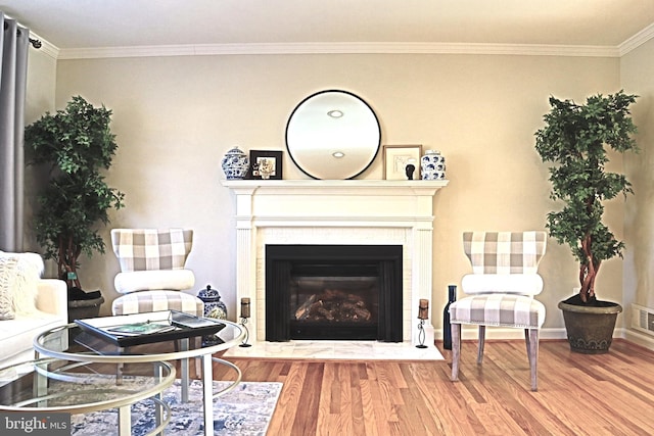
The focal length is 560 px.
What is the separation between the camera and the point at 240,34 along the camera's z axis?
441cm

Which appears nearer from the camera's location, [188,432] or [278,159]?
[188,432]

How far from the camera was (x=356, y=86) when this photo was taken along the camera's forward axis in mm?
4676

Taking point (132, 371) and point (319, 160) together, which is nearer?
point (132, 371)

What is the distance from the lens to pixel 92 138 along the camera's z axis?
168 inches

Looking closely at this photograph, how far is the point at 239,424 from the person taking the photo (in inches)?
106

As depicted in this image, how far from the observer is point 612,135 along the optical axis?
13.2 ft

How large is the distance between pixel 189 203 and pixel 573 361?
3.18m

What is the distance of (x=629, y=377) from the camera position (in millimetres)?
3521

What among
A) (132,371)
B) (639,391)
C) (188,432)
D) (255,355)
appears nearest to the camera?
(132,371)

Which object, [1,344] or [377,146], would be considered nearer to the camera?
[1,344]

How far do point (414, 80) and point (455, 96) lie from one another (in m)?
0.37

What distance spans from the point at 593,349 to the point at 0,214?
4.36m

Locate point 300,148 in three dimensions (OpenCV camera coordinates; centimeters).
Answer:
(-21, -57, 462)

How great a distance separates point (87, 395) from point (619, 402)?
104 inches

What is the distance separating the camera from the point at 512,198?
4660mm

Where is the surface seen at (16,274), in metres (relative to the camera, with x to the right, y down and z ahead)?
(-1.75, 0.32, 3.19)

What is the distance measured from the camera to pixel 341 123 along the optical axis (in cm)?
462

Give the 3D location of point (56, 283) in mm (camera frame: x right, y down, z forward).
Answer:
(-1610, 390, 3355)

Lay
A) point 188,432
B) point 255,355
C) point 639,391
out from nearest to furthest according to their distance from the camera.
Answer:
1. point 188,432
2. point 639,391
3. point 255,355

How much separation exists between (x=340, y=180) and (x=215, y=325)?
225cm

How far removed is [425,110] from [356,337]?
1944mm

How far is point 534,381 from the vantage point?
326cm
